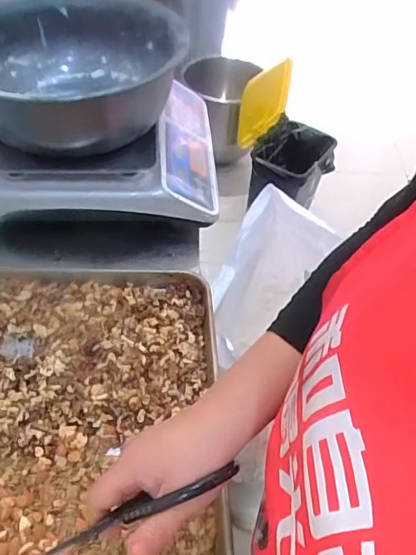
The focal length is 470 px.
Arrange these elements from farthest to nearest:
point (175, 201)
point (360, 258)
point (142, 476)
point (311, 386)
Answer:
point (175, 201) → point (142, 476) → point (360, 258) → point (311, 386)

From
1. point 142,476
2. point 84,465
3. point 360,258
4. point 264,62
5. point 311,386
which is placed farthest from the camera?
point 264,62

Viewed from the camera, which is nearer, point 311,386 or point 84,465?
point 311,386

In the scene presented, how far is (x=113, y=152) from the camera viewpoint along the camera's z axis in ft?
1.996

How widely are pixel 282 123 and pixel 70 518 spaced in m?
1.455

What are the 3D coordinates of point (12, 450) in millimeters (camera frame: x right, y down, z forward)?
(-203, 179, 470)

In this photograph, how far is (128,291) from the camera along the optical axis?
0.609 meters

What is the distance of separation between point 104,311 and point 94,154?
0.198 m

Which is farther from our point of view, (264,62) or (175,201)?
(264,62)

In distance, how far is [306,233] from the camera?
847 millimetres

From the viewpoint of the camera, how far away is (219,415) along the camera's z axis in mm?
344

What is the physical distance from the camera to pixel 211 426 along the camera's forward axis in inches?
13.35

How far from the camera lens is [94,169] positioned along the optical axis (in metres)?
0.606

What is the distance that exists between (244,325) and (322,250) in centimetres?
37.3

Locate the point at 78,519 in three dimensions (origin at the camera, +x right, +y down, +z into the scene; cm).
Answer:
(-12.3, 23.1, 42.9)

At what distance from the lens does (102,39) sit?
0.741 metres

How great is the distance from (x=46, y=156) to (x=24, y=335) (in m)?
0.225

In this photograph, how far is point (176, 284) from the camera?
0.628 metres

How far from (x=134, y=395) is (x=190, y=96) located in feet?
1.793

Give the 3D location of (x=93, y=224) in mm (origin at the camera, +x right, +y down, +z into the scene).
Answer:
(-171, -77, 704)

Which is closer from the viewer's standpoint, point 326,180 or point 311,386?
point 311,386

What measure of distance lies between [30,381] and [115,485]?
0.767ft

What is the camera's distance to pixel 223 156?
1.945 m
